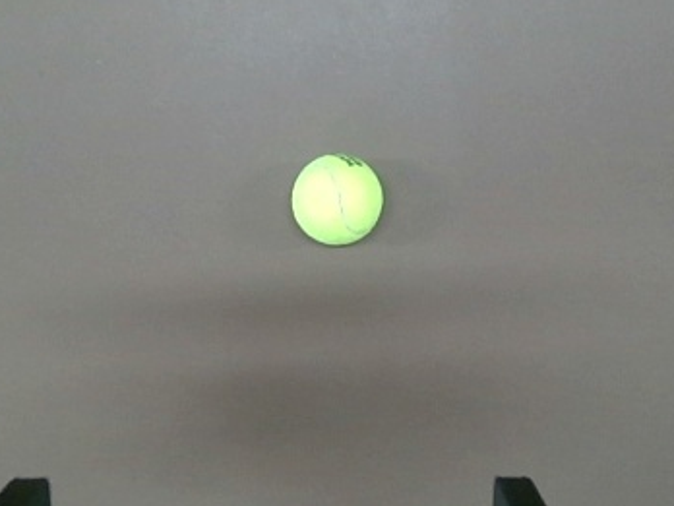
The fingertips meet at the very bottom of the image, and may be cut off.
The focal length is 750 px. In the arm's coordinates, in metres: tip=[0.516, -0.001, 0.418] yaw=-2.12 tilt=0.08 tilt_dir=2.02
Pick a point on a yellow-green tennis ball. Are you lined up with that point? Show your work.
Yellow-green tennis ball: at (339, 196)
Where the gripper would land: (330, 212)
Offset right in the image ≈ 0.006 m
Offset up in the image ≈ 0.011 m
Image right, in the arm's axes = (cos(yaw), sin(yaw)) = (cos(-2.12), sin(-2.12)) = (-0.522, -0.853)
Image up, in the arm's axes = (-sin(yaw), cos(yaw)) = (0.853, -0.522)
Move = offset right · image right + offset up · image up = 0.006 · (-0.522, -0.853) + 0.011 · (0.853, -0.522) = (0.006, -0.011) m
Goal = tip + move = (0.516, -0.001) + (0.006, -0.011) = (0.522, -0.012) m
Length of the move = √(0.006² + (-0.011)²) = 0.013 m
Lined up (within 0.02 m)? 0.013 < 0.02, so yes
